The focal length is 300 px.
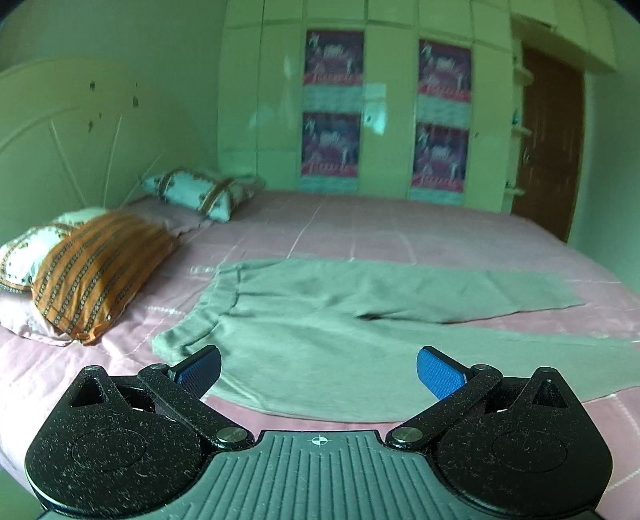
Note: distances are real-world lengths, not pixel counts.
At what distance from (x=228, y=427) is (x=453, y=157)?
7.314 ft

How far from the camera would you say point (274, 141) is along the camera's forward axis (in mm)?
1933

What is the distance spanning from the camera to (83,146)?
73.8cm

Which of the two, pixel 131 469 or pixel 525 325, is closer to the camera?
pixel 131 469

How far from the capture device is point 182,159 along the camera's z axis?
144.6cm

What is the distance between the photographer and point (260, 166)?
2.017 m

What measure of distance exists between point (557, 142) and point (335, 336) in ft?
10.241

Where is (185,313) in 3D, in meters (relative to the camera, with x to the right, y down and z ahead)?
(-0.247, 0.064, 0.505)

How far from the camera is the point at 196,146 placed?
5.185ft

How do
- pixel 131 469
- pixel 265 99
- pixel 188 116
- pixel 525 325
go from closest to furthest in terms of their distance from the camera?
pixel 131 469
pixel 525 325
pixel 188 116
pixel 265 99

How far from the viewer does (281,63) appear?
65.54 inches

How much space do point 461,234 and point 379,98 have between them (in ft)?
4.197

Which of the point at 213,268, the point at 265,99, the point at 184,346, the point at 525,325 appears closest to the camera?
the point at 184,346

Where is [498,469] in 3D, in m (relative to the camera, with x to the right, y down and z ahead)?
(0.037, 0.040, 0.045)

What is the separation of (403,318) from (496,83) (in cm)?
212.6

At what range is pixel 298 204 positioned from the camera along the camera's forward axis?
1267 millimetres

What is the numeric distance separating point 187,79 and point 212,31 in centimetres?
52.5

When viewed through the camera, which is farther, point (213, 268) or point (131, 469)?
point (213, 268)

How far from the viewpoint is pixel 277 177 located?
6.716 ft

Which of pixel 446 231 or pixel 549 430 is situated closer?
pixel 549 430

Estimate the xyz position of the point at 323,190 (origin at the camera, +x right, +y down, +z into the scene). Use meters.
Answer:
(0.016, -0.618, 2.067)

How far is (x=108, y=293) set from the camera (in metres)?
0.455

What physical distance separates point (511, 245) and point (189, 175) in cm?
121.0
